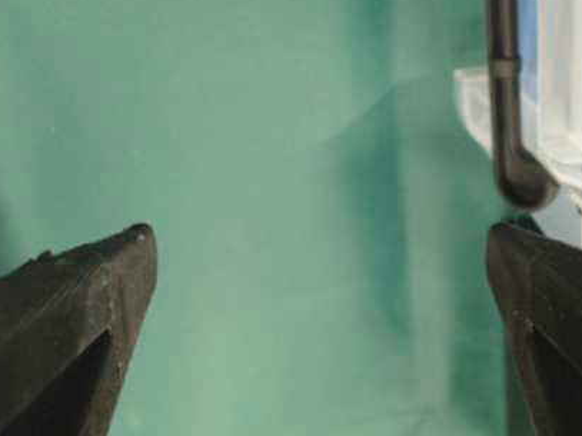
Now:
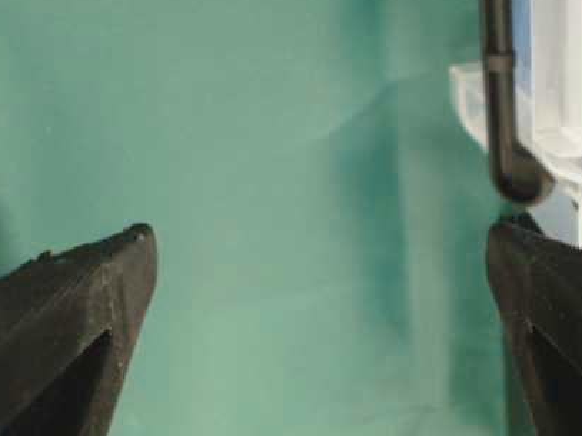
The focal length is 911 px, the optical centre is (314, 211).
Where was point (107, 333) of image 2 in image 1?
on the gripper
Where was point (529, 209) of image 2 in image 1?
[532, 213]
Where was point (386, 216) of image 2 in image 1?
[389, 218]
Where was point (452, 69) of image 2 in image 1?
[456, 72]
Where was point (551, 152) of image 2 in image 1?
[556, 158]
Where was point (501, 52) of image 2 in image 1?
[506, 57]
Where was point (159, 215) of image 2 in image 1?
[160, 215]
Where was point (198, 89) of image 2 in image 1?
[201, 89]
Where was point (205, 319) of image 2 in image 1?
[206, 319]
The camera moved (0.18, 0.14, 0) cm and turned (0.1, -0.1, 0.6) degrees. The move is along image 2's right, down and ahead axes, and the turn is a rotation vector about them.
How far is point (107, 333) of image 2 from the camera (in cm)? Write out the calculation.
Match in image 1: it moves with the camera, so can't triangulate
Depth ≈ 14.4 cm
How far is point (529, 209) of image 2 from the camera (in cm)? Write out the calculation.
Match in image 1: (532, 213)
Lens distortion: small
With the camera's turn undone = (532, 213) rotated by (-0.1, 0.1, -0.6) degrees = (534, 212)
Disparity in x = 534 − 529 = 5 px, too small to triangulate
Depth ≈ 30.1 cm
